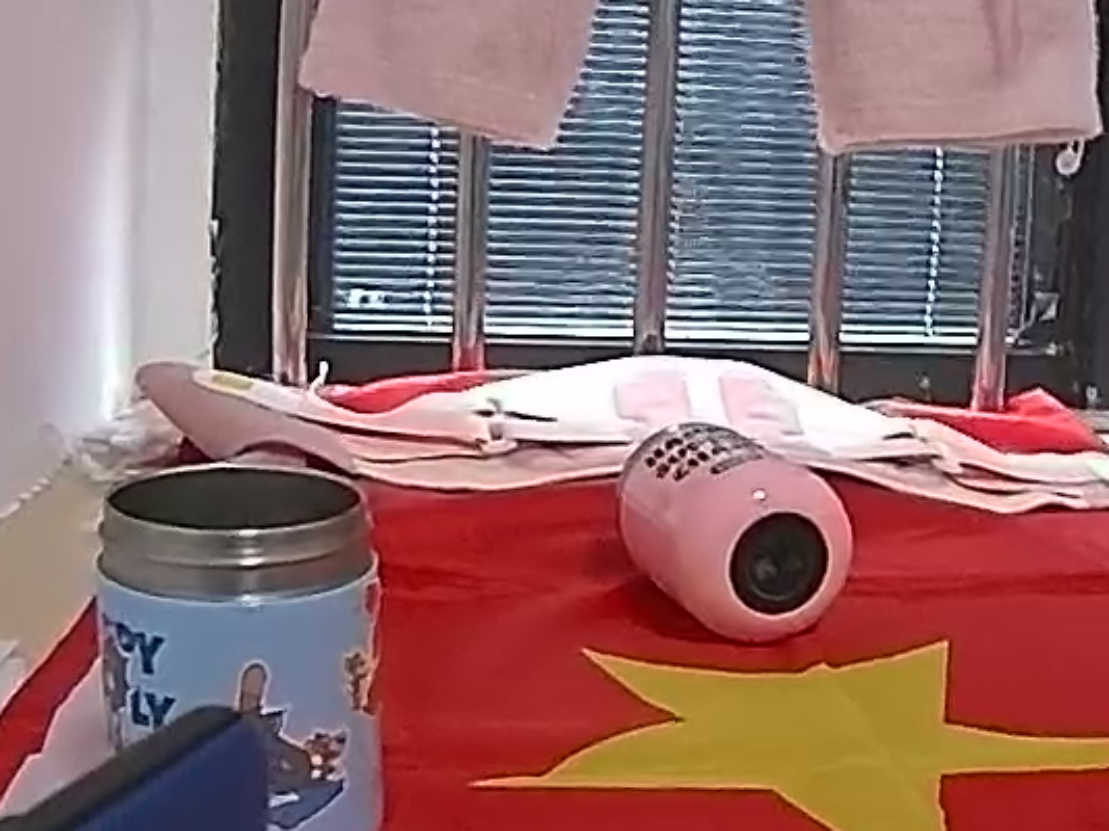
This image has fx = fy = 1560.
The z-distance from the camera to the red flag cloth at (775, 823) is 49 cm.
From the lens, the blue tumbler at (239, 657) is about 39 cm away.
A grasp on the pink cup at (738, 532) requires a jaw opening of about 8 cm.
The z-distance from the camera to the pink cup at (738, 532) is 65 cm.
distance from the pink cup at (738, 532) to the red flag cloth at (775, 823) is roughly 18 cm
